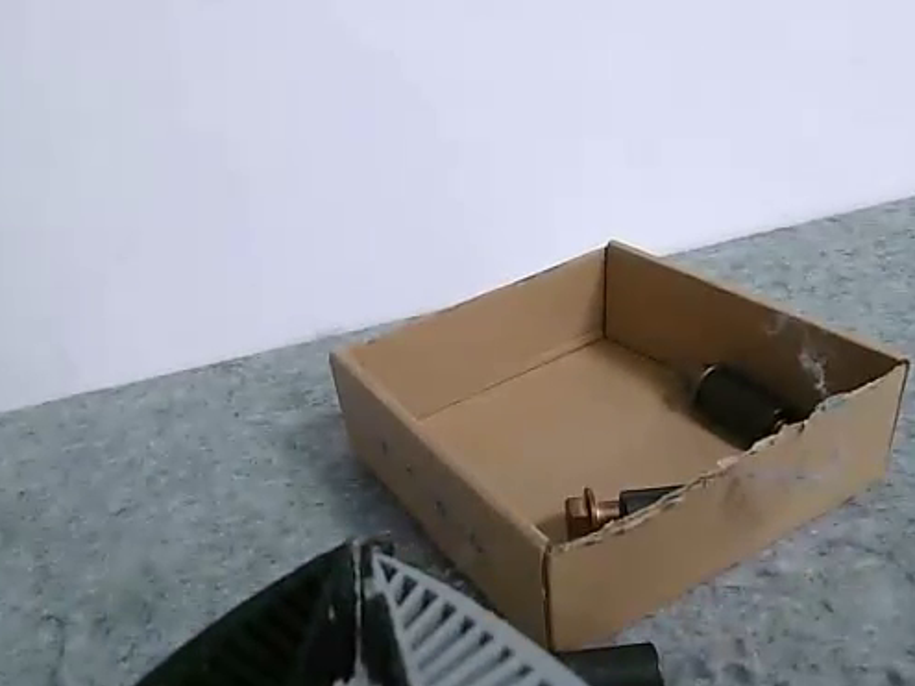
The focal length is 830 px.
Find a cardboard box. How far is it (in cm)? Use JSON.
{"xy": [535, 392], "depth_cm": 38.5}
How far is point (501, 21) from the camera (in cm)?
41.0
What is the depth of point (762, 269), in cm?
45.2
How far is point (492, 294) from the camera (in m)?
0.371
